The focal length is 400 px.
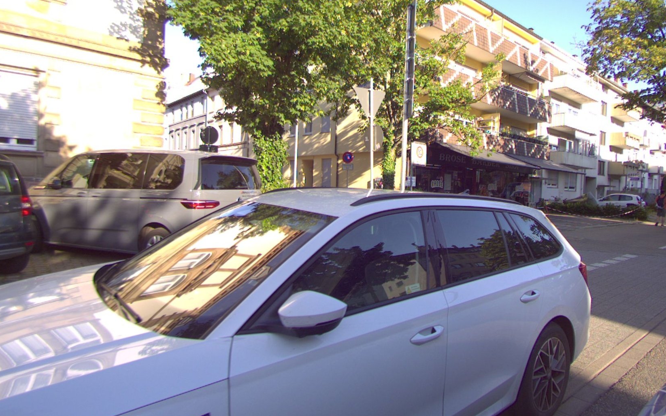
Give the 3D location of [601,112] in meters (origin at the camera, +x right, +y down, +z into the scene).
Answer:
(24.87, -8.52, 35.97)

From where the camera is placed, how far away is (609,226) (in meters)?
16.5

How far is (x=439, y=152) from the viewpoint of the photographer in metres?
20.7

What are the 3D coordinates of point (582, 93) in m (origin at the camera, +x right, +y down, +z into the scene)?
(19.60, -8.66, 30.45)

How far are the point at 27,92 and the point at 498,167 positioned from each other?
2302 cm

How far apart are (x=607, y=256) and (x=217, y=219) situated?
9796 mm

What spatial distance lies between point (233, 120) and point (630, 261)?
1103cm

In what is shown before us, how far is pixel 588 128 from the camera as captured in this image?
30581mm

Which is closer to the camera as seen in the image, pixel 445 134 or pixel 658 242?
pixel 658 242

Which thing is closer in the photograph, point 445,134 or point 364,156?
point 445,134

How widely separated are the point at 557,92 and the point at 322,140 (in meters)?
19.1

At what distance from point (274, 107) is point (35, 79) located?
19.0 feet

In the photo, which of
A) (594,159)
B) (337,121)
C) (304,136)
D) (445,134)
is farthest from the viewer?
(594,159)

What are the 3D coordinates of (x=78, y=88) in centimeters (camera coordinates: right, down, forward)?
(-642, -291, 1031)

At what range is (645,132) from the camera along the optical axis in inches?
1776

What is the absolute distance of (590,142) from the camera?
1372 inches

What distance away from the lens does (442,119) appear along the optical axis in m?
17.3

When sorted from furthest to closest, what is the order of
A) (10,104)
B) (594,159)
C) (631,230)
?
(594,159) → (631,230) → (10,104)

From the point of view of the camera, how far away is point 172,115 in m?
50.2

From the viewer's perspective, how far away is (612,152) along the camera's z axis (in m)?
38.4

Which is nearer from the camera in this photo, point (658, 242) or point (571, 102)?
point (658, 242)

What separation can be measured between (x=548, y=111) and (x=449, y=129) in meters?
12.8

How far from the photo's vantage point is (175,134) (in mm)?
48404
